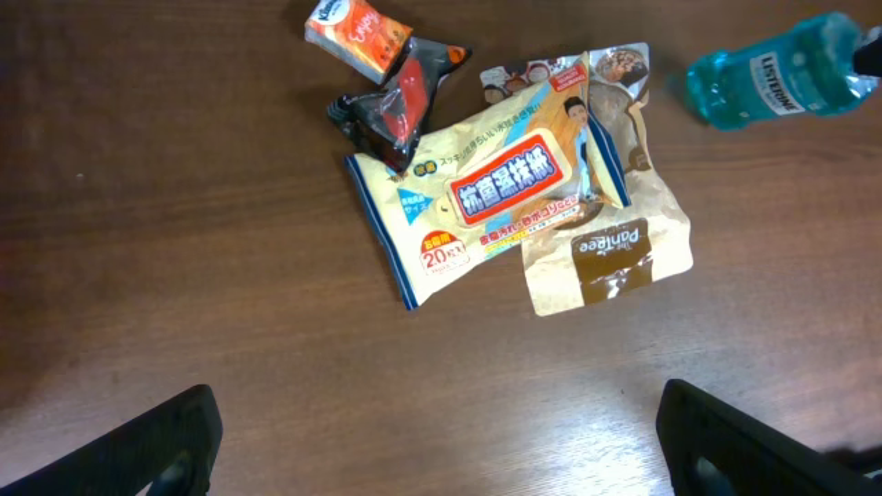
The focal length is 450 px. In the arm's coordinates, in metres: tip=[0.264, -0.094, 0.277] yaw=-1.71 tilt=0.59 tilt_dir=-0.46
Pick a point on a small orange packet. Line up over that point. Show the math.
Small orange packet: pixel (363, 36)
Where the gripper would land: (370, 321)
Error right in the image: about -0.013 m
Error up in the image: about 0.229 m
Image right, in the arm's axes = (cos(yaw), sin(yaw)) = (cos(-1.71), sin(-1.71)) = (-0.139, -0.990)
Image up, in the arm's axes = (-sin(yaw), cos(yaw)) = (0.990, -0.139)
Move = error right * image right + error up * image up = -0.013 * (-0.139, -0.990) + 0.229 * (0.990, -0.139) = (0.229, -0.019) m
New position = tip + move = (0.264, -0.094) + (0.229, -0.019) = (0.493, -0.113) m
Distance to move = sqrt(0.229^2 + (-0.019)^2) = 0.230 m
Lined up to begin with (within 0.02 m)? 0.230 >= 0.02, so no
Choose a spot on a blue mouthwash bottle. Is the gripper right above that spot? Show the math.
Blue mouthwash bottle: pixel (809, 70)
Where the gripper would land: (370, 321)
Error right in the image: about 0.315 m
Error up in the image: about 0.193 m
Image right, in the arm's axes = (cos(yaw), sin(yaw)) = (cos(-1.71), sin(-1.71)) = (-0.139, -0.990)
Image up, in the arm's axes = (-sin(yaw), cos(yaw)) = (0.990, -0.139)
Move = error right * image right + error up * image up = 0.315 * (-0.139, -0.990) + 0.193 * (0.990, -0.139) = (0.147, -0.339) m
New position = tip + move = (0.264, -0.094) + (0.147, -0.339) = (0.411, -0.433) m
Distance to move = sqrt(0.147^2 + (-0.339)^2) = 0.369 m
Lined up (within 0.02 m)? 0.369 >= 0.02, so no
